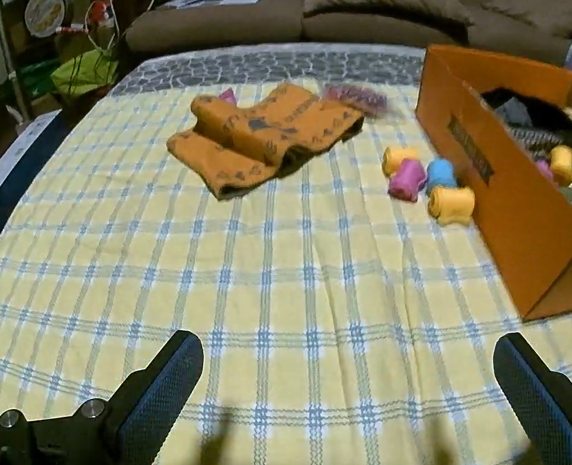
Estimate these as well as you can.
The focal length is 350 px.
> Compare pixel (372, 165) with pixel (384, 389): which one is closer to the camera?
Looks like pixel (384, 389).
> Compare pixel (505, 417) with pixel (570, 33): which one is closer to the camera?
Looks like pixel (505, 417).
> Compare pixel (357, 287) with pixel (515, 16): which one is closer to the camera?
Looks like pixel (357, 287).
